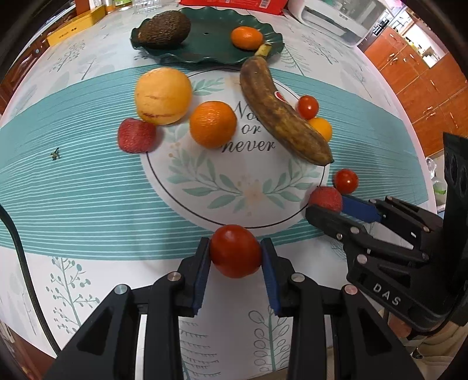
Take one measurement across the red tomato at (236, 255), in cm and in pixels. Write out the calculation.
Physical size ≈ 3.5 cm
Edges: (236, 224), (236, 278)
Size in the image = 278 - 224 = 54 px
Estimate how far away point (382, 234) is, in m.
0.18
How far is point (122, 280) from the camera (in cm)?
11.5
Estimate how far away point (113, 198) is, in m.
0.13
